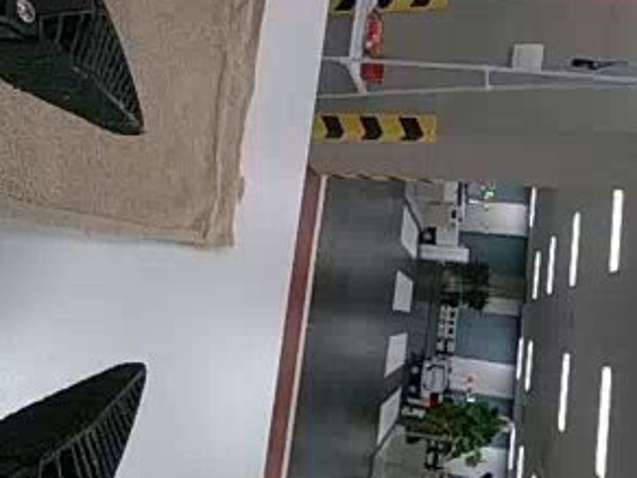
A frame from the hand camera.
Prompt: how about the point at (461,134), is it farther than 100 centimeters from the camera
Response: Yes

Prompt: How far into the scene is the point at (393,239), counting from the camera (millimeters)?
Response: 6159 millimeters

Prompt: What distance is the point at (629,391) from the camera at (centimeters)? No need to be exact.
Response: 485 centimeters

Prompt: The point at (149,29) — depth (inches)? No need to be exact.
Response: 12 inches

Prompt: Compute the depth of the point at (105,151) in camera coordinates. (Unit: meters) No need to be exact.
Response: 0.28 meters

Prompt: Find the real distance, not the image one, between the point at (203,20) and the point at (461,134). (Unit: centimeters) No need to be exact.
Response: 193 centimeters

